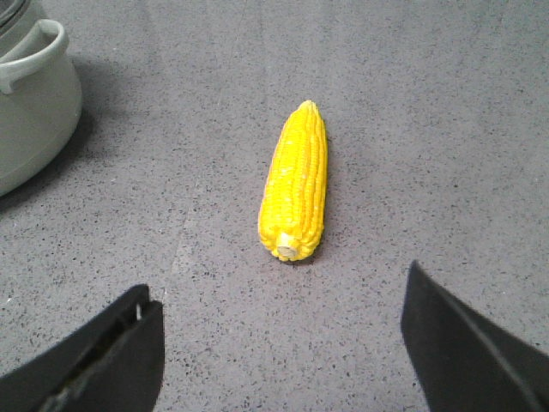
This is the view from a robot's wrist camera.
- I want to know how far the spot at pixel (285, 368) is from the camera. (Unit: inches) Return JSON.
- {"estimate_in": 11.1}
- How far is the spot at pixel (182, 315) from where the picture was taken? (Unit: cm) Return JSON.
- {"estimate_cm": 31.0}
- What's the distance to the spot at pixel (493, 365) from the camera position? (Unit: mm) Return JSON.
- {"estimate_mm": 72}
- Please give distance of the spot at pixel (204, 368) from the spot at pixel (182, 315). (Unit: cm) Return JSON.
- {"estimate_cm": 4.3}
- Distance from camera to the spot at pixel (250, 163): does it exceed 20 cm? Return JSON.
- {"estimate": true}
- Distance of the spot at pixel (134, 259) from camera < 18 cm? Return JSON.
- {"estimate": false}
